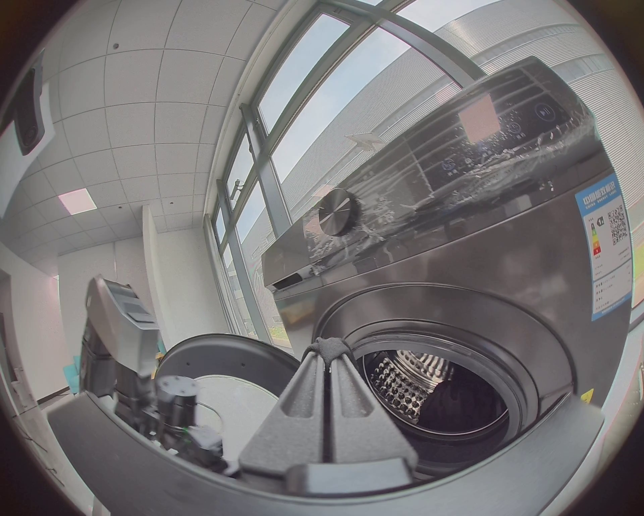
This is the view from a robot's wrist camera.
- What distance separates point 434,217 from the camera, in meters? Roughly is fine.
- Somewhere near 0.14 meters.
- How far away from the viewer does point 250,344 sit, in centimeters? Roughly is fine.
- That's 32 centimeters.
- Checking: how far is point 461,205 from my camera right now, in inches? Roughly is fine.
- 5 inches, roughly.
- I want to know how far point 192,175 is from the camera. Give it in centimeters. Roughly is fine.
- The camera is 222 centimeters from point 192,175.
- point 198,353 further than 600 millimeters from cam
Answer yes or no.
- No.
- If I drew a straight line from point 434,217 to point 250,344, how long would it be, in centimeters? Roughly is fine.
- About 38 centimeters.
